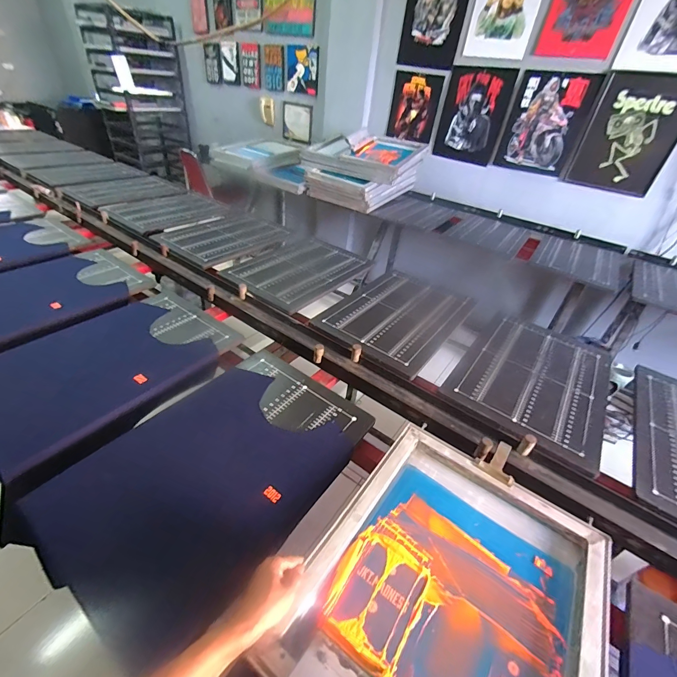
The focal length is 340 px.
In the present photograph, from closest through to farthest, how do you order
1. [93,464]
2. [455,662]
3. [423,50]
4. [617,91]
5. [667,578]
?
[455,662]
[93,464]
[667,578]
[617,91]
[423,50]

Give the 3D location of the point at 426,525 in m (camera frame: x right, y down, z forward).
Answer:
(0.163, 0.345, 0.629)

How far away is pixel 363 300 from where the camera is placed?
4.194ft

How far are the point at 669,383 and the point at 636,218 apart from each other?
4.105ft

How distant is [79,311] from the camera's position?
1.054 metres

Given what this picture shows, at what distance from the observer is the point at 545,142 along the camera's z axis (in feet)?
6.096

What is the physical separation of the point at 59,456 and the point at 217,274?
2.563 ft

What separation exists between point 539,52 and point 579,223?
2.933ft

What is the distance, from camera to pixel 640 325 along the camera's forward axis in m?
1.716

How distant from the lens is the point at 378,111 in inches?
91.15

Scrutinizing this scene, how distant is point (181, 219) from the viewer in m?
1.679

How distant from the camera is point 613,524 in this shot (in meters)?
0.668

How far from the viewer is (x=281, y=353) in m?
1.147

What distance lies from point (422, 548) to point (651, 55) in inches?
87.33

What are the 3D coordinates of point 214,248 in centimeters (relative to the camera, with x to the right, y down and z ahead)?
(-54.5, -39.5, 149.4)

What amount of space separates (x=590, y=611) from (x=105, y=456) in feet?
2.939

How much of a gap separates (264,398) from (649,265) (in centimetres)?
205.1

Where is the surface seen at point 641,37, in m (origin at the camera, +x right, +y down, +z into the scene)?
(1.324, -1.316, 1.491)

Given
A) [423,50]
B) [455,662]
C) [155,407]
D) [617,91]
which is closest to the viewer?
[455,662]

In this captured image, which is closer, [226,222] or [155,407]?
[155,407]

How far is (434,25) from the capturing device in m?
1.899

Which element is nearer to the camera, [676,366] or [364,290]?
[364,290]

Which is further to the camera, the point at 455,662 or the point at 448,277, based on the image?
the point at 448,277
